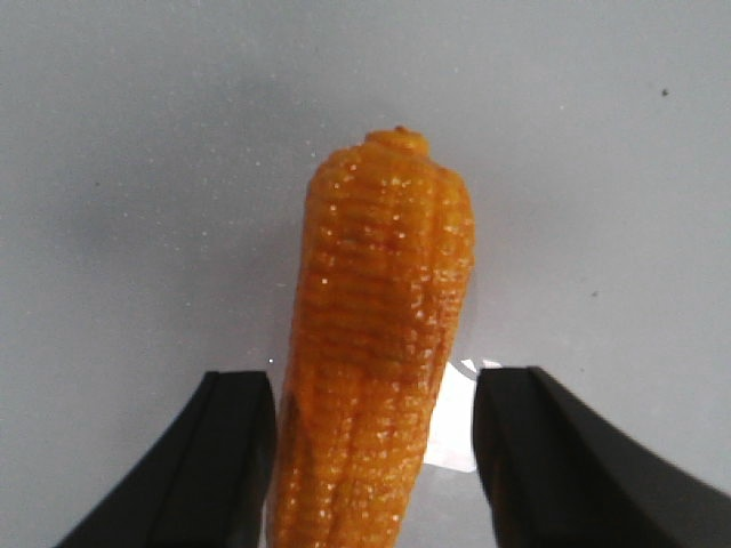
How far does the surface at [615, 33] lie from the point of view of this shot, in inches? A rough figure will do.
About 7 in.
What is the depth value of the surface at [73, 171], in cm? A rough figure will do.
About 17 cm.
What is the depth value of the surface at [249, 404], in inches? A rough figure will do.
About 4 in.
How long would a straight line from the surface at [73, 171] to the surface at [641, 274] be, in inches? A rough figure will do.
About 7 in.
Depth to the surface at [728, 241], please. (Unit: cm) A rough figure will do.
About 18 cm.
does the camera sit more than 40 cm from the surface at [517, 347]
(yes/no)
No.
